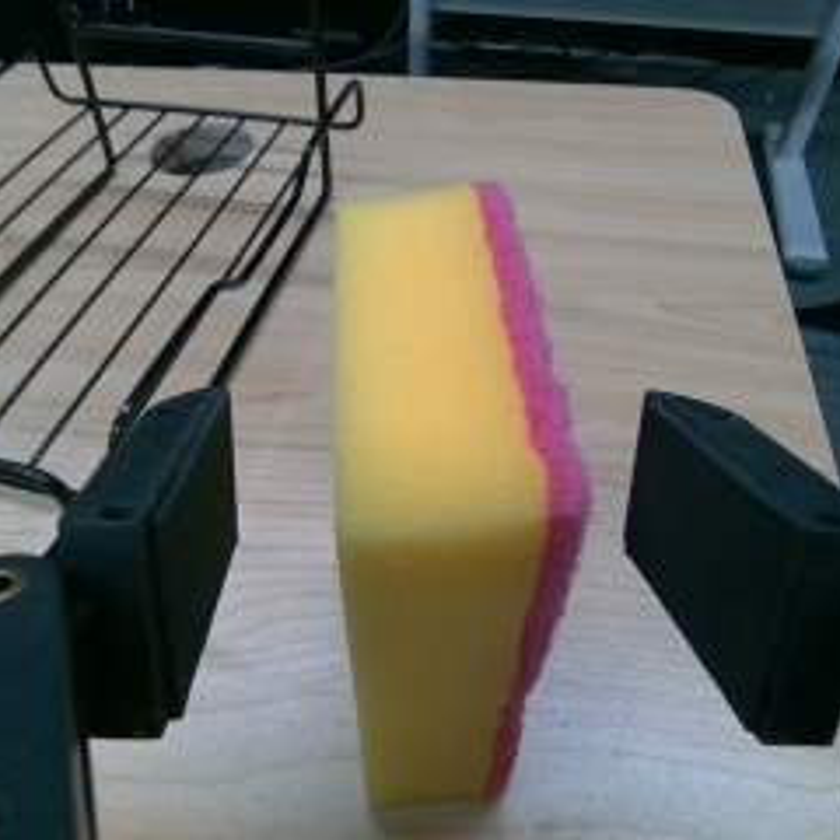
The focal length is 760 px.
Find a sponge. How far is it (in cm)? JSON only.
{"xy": [453, 488], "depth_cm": 8.7}
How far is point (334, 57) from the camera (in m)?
1.91
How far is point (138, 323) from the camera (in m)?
0.28
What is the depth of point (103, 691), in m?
0.07
